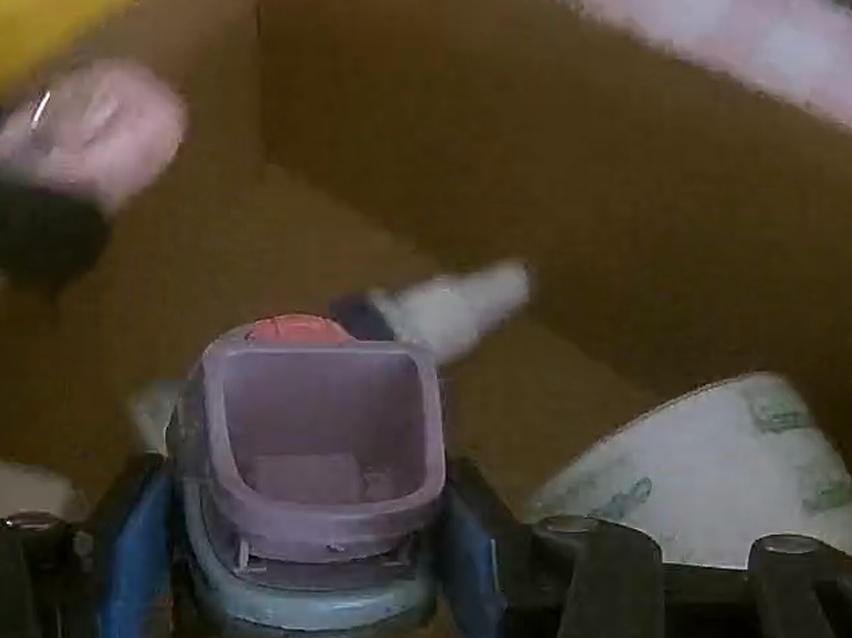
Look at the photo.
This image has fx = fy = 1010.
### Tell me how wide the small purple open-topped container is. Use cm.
3.0 cm

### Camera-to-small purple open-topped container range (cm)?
14.0 cm

